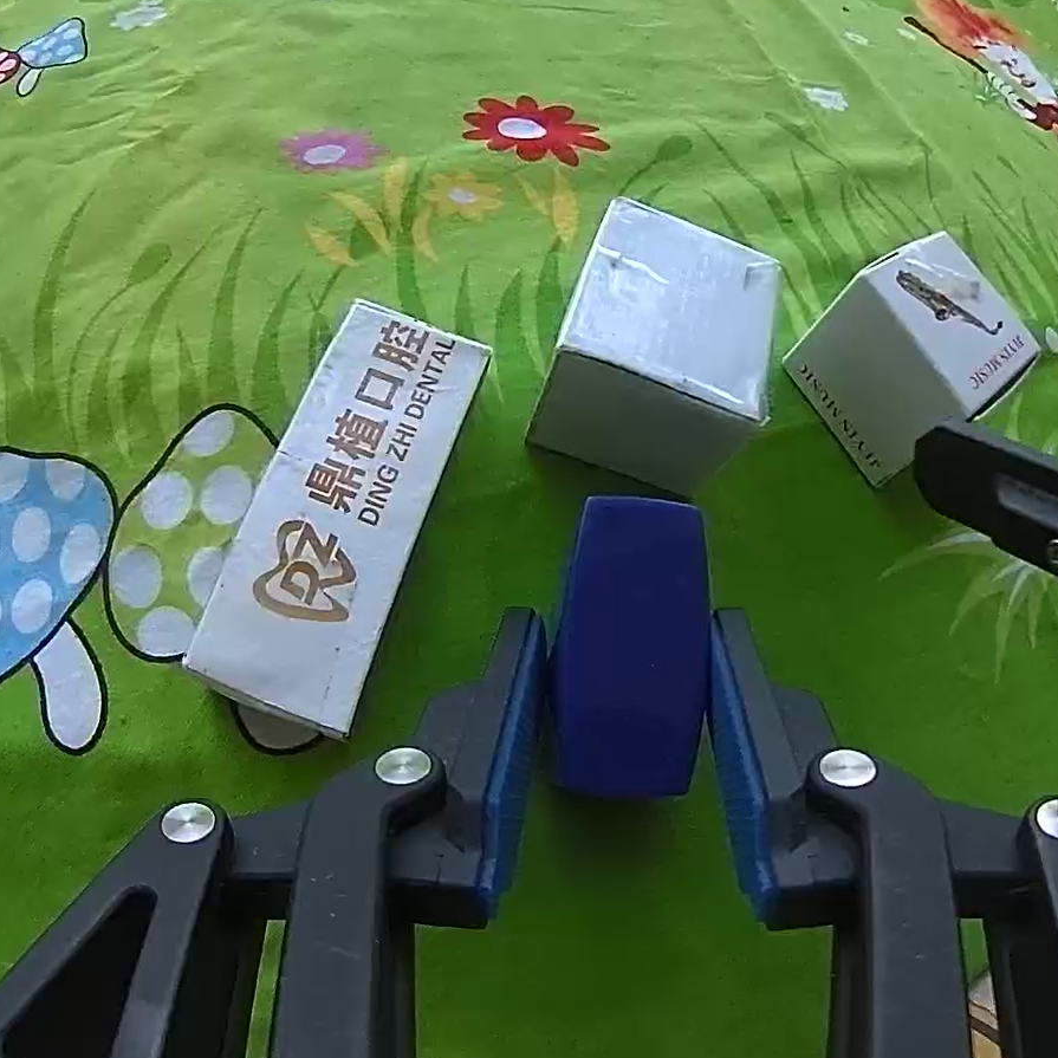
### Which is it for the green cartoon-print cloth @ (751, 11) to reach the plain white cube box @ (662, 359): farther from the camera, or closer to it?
closer

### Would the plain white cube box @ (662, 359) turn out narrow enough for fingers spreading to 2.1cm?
nope

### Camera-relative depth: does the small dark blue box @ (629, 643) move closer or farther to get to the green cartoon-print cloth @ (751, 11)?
farther

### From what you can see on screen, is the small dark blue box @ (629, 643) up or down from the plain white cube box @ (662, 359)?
down

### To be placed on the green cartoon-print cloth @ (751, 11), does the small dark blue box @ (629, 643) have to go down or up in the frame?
up

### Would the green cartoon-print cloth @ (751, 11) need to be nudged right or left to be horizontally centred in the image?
left

